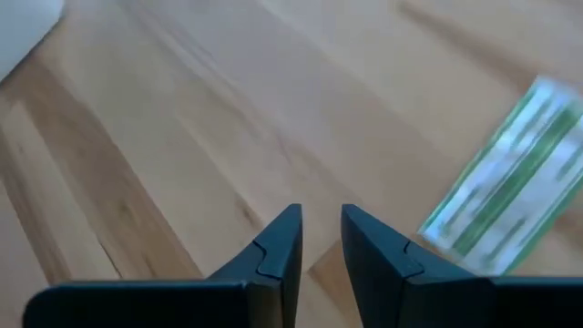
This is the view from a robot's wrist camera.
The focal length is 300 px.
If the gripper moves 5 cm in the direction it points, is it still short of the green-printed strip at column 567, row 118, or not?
No
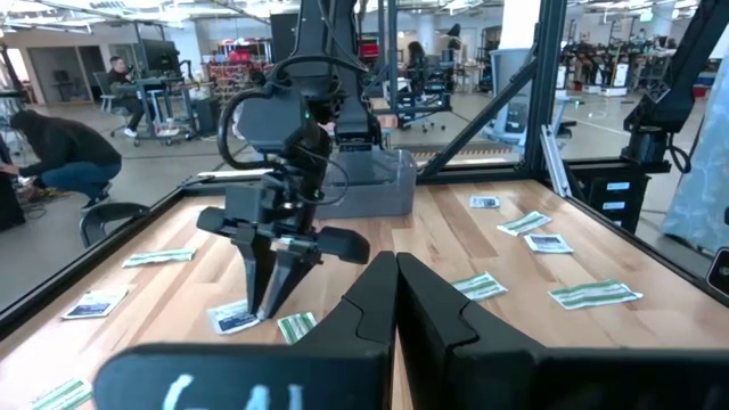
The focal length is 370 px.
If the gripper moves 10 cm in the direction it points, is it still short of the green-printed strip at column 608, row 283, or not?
Yes
